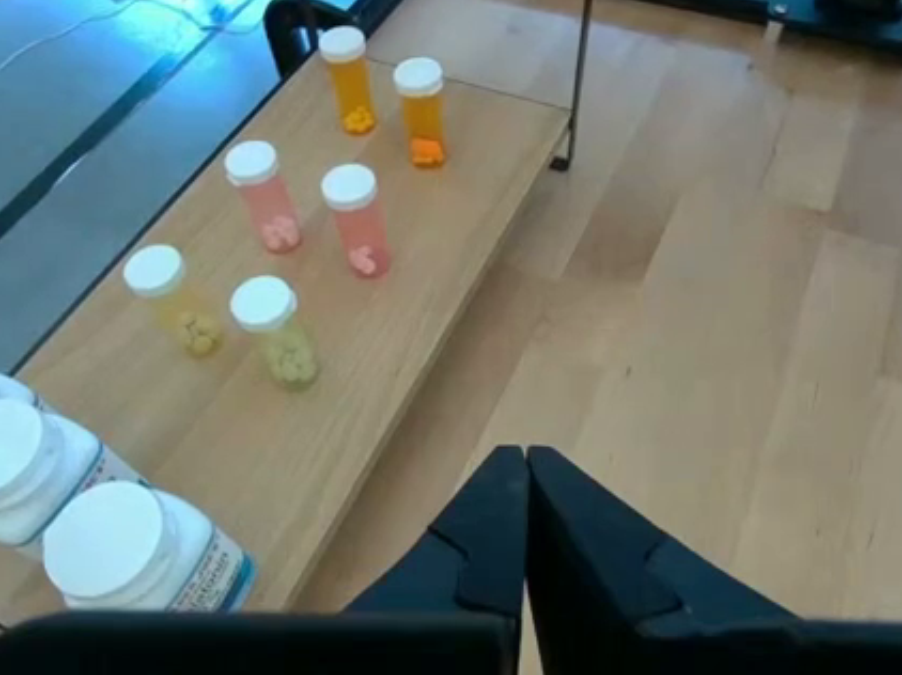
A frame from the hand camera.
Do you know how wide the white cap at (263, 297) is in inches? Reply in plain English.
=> 1.1 inches wide.
